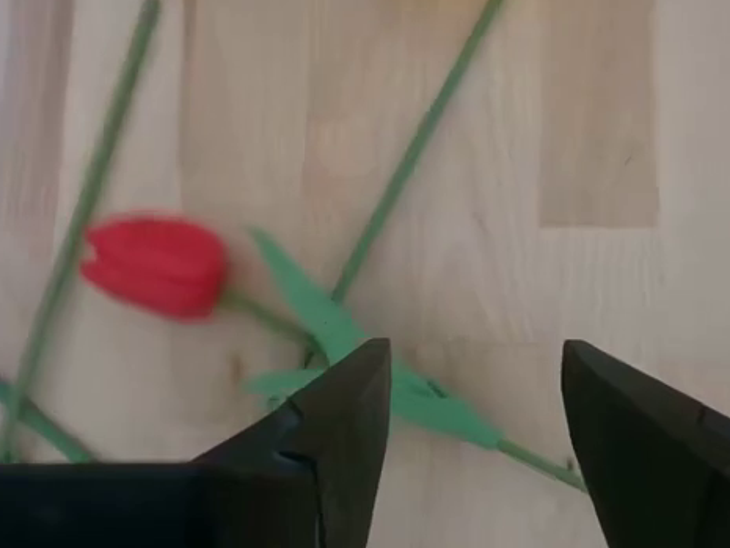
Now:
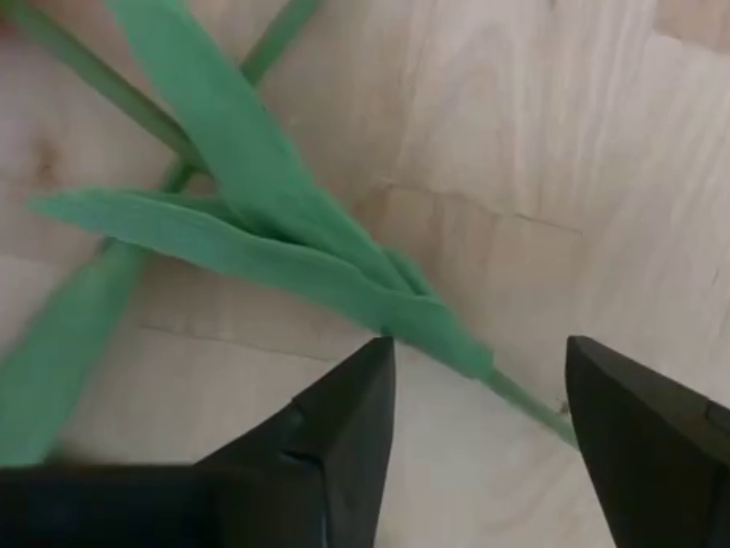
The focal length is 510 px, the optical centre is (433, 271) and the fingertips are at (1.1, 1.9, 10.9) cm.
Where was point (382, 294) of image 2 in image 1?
[422, 401]
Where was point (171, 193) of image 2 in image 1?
[303, 369]
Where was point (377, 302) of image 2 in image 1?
[420, 406]
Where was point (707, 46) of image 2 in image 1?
[573, 226]
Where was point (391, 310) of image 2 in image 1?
[430, 410]
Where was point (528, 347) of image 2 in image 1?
[529, 424]
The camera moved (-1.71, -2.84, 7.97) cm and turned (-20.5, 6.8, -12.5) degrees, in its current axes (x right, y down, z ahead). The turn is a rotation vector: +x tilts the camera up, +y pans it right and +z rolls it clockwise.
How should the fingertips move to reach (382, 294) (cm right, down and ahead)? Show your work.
Same point in image 1: (422, 401)
Lens distortion: small
With the camera's turn undone = (422, 401) rotated by (20.5, -6.8, 12.5) degrees = (354, 205)
Shift in y = 205 - 294 = -89 px
Pixels from centre = 205 - 271 = -66 px
Depth = (focal length × move down - pixels from centre × move ahead) / shift = (510 × (-2.84) - (-66) × 7.97) / (-89) = (-1448.4 - (-526.02)) / (-89) = -922.38 / (-89) = 10.4 cm
Right of the camera = (x - centre x) × depth / focal length = (382 - 433) × 10.4 / 510 = -1.0 cm
Down from the camera = (y - centre y) × depth / focal length = (294 - 271) × 10.4 / 510 = 0.5 cm
From the fingertips = (right, down, depth) - fingertips = (-1.0, 0.5, 10.4) - (1.1, 1.9, 10.9) = (-2.1, -1.4, -0.5) cm
Between the fingers? maybe
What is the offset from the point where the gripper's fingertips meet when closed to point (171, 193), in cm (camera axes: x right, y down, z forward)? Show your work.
Same point in image 1: (303, 369)
Lens distortion: small
With the camera's turn undone = (303, 369) rotated by (20.5, -6.8, 12.5) degrees = (236, 147)
Shift in x = 236 - 171 = 65 px
Pixels from centre = 236 - 433 = -197 px
Depth = (focal length × move right - pixels from centre × move ahead) / shift = (510 × (-1.71) - (-197) × 7.97) / 65 = (-872.1 - (-1570.09)) / 65 = 697.99 / 65 = 10.7 cm
Right of the camera = (x - centre x) × depth / focal length = (171 - 433) × 10.7 / 510 = -5.5 cm
Down from the camera = (y - centre y) × depth / focal length = (193 - 271) × 10.7 / 510 = -1.6 cm
From the fingertips = (right, down, depth) - fingertips = (-5.5, -1.6, 10.7) - (1.1, 1.9, 10.9) = (-6.6, -3.5, -0.2) cm
Between the fingers? no
